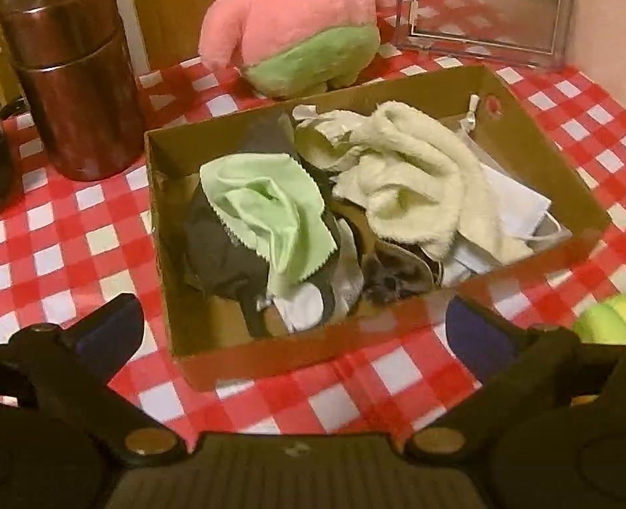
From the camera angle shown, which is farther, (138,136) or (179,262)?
(138,136)

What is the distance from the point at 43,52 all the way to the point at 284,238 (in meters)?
0.249

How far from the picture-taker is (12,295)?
36.9cm

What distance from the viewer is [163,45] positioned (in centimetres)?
52.9

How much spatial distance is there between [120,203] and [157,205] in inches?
4.04

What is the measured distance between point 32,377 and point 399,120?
0.307 m

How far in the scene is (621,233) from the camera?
40.0 cm

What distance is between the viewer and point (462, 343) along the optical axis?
0.128 metres

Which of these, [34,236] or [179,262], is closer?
[179,262]

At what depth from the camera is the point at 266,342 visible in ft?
0.951

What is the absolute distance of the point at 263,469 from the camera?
59 millimetres

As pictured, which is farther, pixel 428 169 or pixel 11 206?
pixel 11 206

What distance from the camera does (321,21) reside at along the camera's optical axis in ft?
1.390

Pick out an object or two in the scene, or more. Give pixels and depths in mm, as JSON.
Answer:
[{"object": "checked tablecloth", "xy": [45, 238], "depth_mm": 406}, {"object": "cardboard box", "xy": [540, 158], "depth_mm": 394}, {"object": "pink plush", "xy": [302, 0], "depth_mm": 413}]

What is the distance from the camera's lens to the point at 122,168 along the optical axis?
45.3cm

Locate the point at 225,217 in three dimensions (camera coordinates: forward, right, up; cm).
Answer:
(34.7, -6.2, 2.6)

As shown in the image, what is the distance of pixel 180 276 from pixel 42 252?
152mm

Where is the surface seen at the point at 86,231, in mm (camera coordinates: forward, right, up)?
(412, -204, 16)
